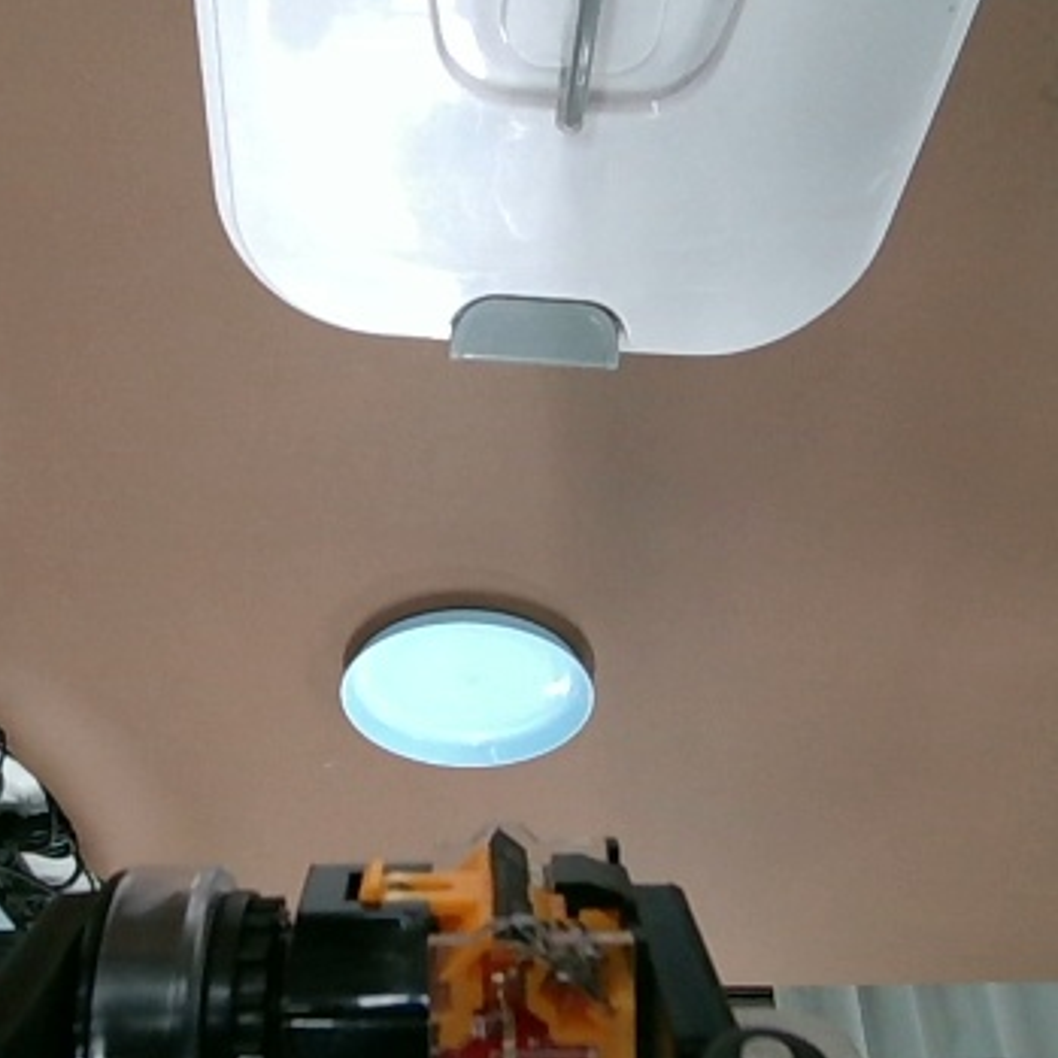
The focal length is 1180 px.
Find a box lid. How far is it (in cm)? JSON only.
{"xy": [377, 74], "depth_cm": 37.6}
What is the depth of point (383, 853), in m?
1.084
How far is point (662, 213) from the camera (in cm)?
40.6
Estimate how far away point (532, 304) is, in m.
0.435
